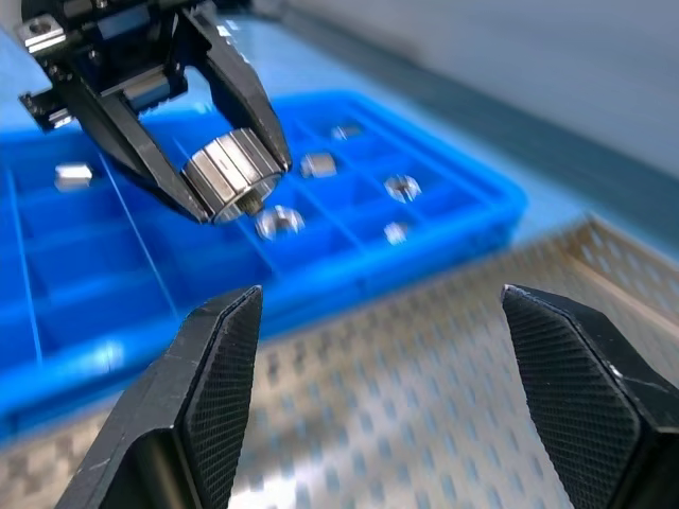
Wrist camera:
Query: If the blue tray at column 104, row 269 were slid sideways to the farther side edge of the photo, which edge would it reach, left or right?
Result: right
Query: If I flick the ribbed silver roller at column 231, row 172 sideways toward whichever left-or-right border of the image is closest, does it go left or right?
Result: left
